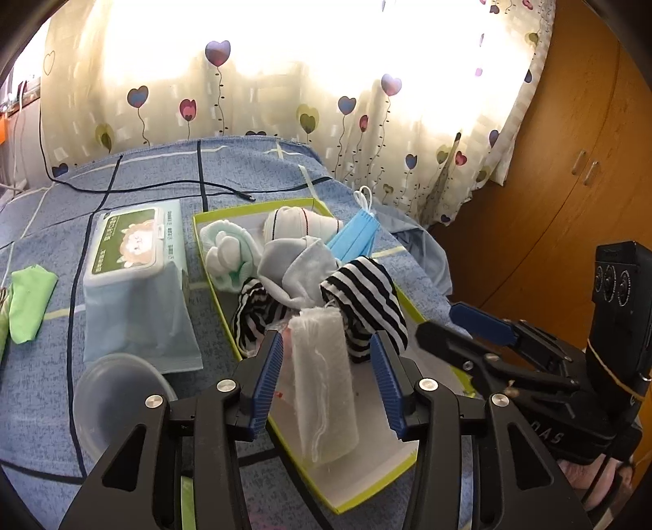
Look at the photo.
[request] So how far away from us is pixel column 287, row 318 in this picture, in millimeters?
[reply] 175
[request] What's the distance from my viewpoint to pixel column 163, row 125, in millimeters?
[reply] 363
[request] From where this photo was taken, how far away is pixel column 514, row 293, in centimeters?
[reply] 71.6
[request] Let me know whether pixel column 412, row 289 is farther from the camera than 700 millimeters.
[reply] no
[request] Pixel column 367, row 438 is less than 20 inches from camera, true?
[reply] yes
